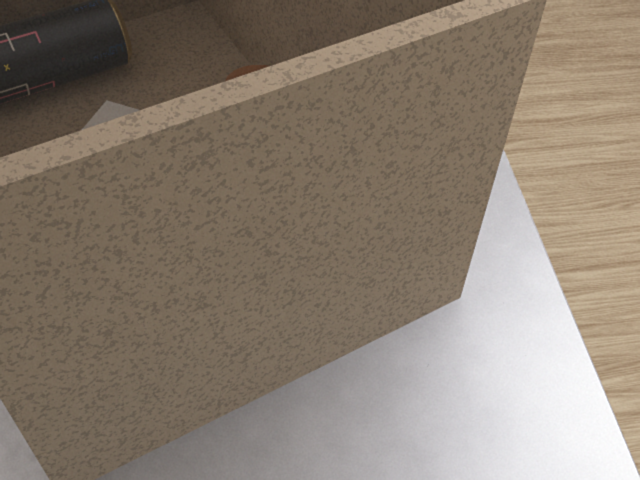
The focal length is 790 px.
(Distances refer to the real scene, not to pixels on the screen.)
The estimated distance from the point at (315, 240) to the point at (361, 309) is 86 mm.
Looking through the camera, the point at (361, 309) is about 438 mm away.
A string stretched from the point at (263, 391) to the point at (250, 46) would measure 295 mm.
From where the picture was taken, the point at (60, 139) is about 264 mm away.
